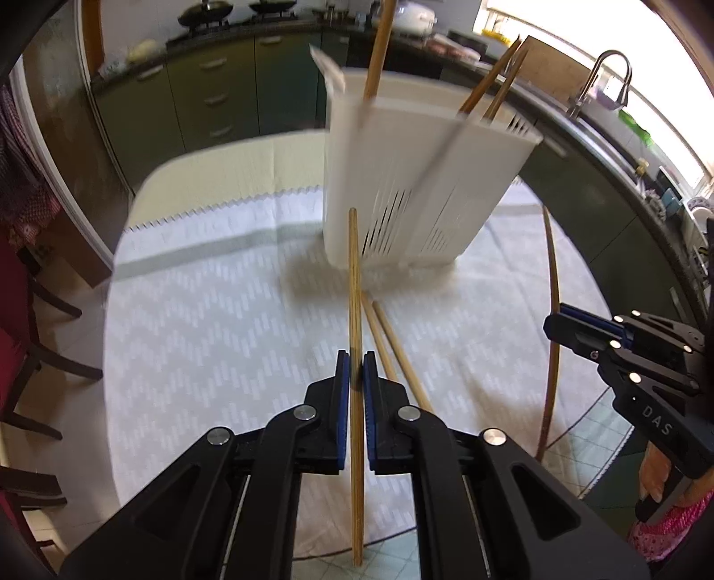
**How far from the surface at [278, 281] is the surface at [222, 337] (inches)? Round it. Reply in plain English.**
The segment joining the surface at [222, 337] and the surface at [278, 281] has a length of 3 inches.

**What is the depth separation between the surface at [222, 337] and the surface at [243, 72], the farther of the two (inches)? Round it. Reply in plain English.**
Subtracting the depth of the surface at [222, 337] from that of the surface at [243, 72] gives 32 inches.

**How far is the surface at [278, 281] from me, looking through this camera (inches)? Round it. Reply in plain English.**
Relative to the camera, the surface at [278, 281] sits at a depth of 9 inches.

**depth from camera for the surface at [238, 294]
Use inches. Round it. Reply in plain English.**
Along the camera's viewing axis, the surface at [238, 294] is 9 inches out.

